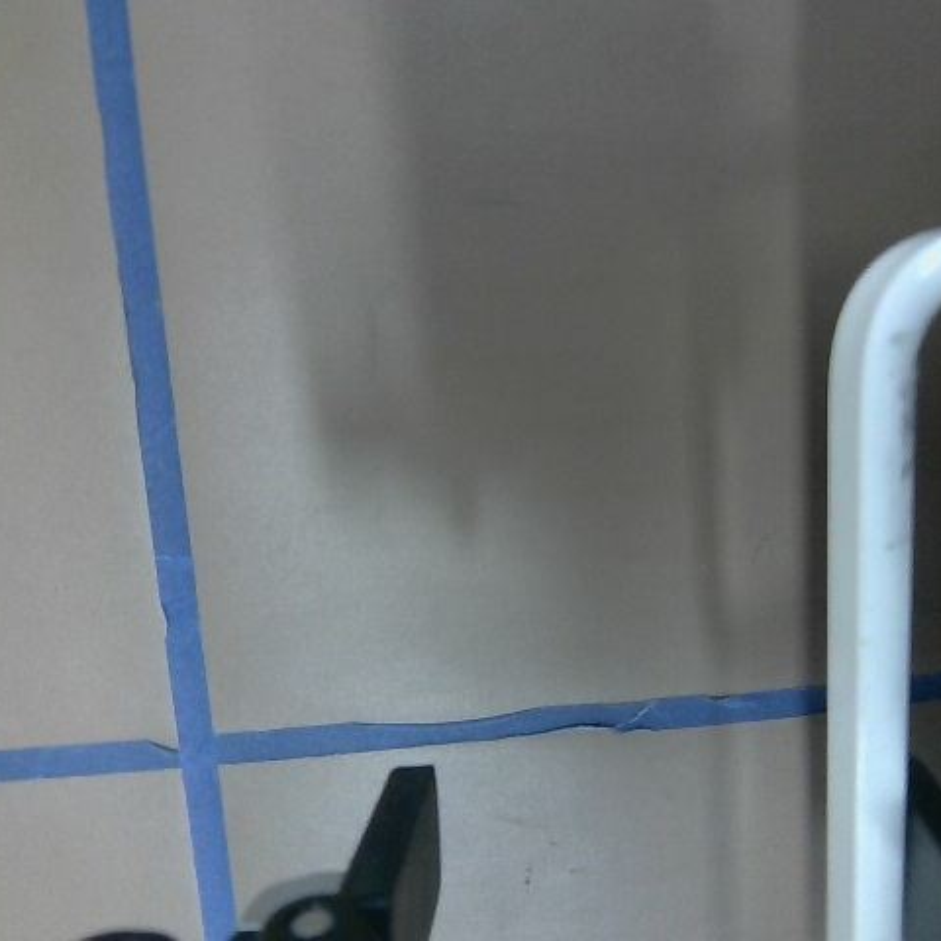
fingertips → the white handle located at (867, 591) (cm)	6
